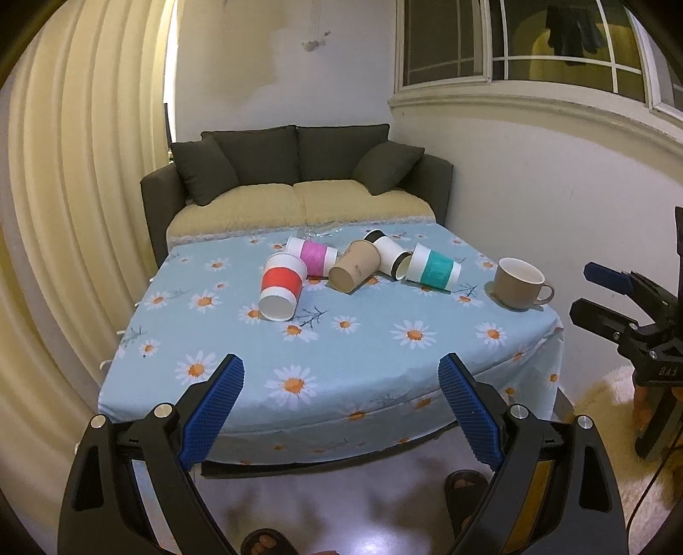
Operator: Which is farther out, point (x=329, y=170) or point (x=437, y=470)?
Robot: I think point (x=329, y=170).
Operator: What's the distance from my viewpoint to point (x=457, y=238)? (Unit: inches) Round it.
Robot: 28 inches, roughly.
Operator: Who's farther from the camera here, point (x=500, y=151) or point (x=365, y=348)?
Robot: Point (x=500, y=151), by depth.
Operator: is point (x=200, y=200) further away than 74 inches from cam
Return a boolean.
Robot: false
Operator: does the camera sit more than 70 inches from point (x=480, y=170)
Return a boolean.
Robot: false
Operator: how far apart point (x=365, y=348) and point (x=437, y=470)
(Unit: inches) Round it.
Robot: That's roughly 19 inches.
